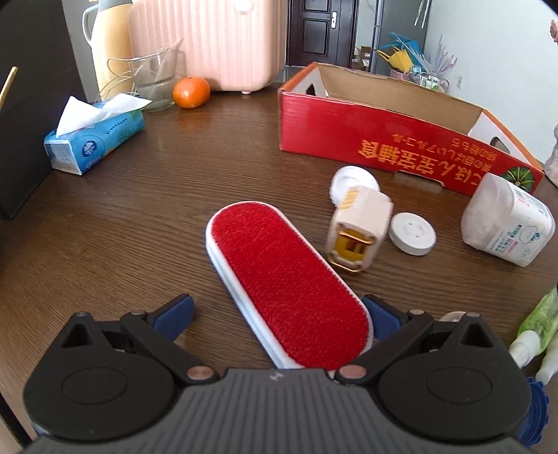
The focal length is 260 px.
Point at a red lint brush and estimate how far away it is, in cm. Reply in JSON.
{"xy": [286, 281], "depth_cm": 13.7}
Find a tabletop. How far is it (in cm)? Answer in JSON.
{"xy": [140, 217], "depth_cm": 20.8}
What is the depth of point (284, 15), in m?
0.373
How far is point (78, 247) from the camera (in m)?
0.182
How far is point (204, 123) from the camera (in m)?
0.342
